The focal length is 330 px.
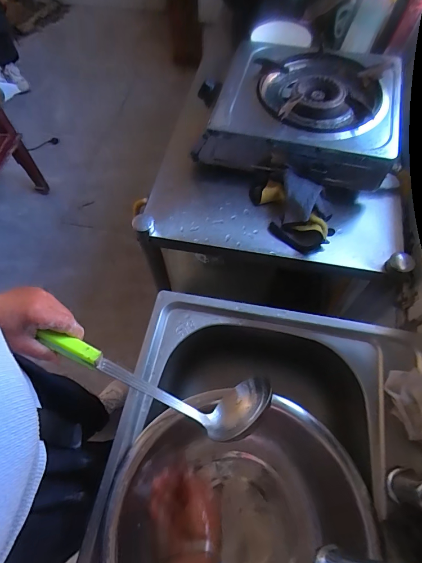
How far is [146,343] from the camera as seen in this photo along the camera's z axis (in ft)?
1.718

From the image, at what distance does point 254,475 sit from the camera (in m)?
0.530

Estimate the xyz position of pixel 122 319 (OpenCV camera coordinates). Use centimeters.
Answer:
(-36.7, 15.7, 137.8)

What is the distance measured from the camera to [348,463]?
17.11 inches

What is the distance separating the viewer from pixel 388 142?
555 millimetres

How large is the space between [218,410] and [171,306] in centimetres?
19.0

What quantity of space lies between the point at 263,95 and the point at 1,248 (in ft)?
4.492

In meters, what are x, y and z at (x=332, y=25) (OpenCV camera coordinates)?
(0.286, -0.602, 0.781)

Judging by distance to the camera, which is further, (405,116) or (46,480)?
(405,116)

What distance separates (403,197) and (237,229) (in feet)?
1.062

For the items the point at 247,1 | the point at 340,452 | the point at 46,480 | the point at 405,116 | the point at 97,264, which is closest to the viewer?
the point at 46,480

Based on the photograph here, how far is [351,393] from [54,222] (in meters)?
1.462

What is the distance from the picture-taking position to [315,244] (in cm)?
57.7

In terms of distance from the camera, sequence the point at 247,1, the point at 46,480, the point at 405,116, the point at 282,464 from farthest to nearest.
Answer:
the point at 247,1
the point at 405,116
the point at 282,464
the point at 46,480

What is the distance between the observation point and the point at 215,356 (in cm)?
60.7

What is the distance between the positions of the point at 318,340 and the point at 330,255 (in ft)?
0.516

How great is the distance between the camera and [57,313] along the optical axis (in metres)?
0.396

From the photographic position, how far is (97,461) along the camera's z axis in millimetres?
484

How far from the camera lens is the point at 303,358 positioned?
58.3 centimetres

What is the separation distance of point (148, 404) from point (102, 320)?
973mm

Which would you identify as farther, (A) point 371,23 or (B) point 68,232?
(B) point 68,232

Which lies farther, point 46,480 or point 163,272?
point 163,272

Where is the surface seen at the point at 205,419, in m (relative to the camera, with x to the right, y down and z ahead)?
(-0.006, 0.166, 0.401)
